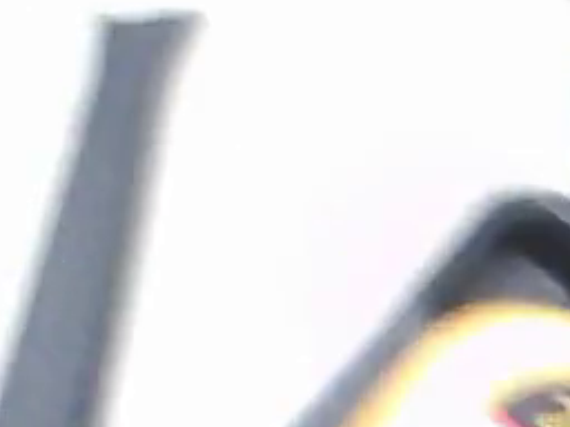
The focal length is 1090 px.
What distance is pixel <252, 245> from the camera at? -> 8.7 in
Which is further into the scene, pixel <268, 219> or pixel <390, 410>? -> pixel <268, 219>
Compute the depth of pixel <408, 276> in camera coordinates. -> 8.5 in
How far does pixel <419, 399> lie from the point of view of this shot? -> 7.1 in
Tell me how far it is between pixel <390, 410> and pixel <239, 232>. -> 2.3 in
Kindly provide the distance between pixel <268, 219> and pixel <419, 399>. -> 2.3 in
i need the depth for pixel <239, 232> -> 8.8 in
